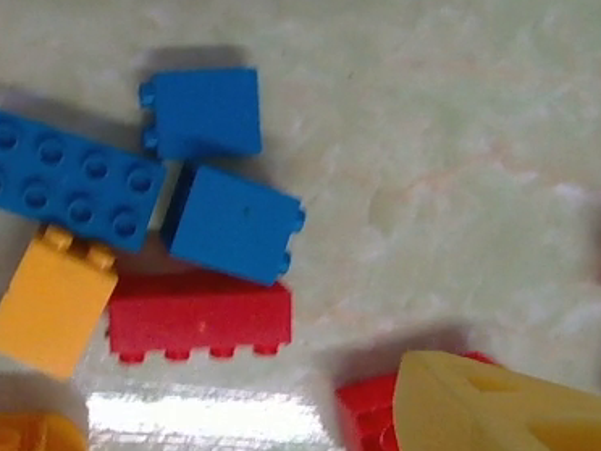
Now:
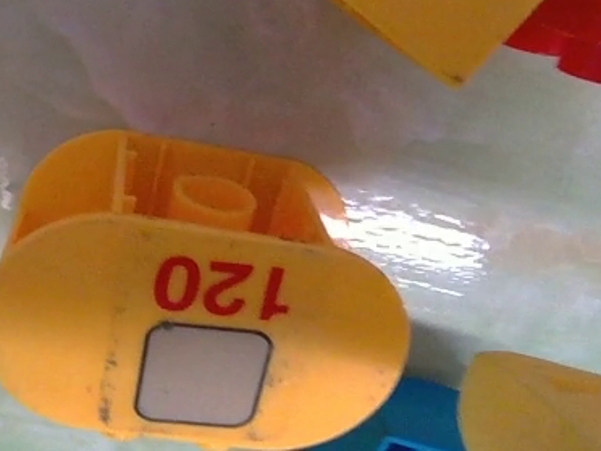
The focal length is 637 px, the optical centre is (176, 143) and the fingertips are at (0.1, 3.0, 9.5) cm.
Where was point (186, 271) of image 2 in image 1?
out of view
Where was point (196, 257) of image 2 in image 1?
out of view
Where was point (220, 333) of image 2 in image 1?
out of view
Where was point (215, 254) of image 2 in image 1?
out of view
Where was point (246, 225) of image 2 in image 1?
[16, 448]
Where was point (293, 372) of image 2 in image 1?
out of view
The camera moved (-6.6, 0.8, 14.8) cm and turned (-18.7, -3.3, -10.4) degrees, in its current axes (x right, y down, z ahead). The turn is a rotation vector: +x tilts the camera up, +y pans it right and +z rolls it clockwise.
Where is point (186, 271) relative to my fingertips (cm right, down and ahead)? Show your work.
Match in image 1: out of view, so can't triangulate
Depth ≈ 8.8 cm
Right of the camera = (x - centre x) × depth / focal length = (186 - 176) × 8.8 / 637 = 0.1 cm
Down from the camera = (y - centre y) × depth / focal length = (271 - 143) × 8.8 / 637 = 1.8 cm
From the fingertips = (right, down, depth) - fingertips = (0.1, 1.8, 8.8) - (0.1, 3.0, 9.5) = (0.0, -1.2, -0.7) cm
Between the fingers? maybe
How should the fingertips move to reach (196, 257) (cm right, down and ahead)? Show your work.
Match in image 1: out of view, so can't triangulate
Depth ≈ 8.7 cm
Right of the camera = (x - centre x) × depth / focal length = (196 - 176) × 8.7 / 637 = 0.3 cm
Down from the camera = (y - centre y) × depth / focal length = (257 - 143) × 8.7 / 637 = 1.6 cm
From the fingertips = (right, down, depth) - fingertips = (0.3, 1.6, 8.7) - (0.1, 3.0, 9.5) = (0.2, -1.4, -0.8) cm
Between the fingers? maybe
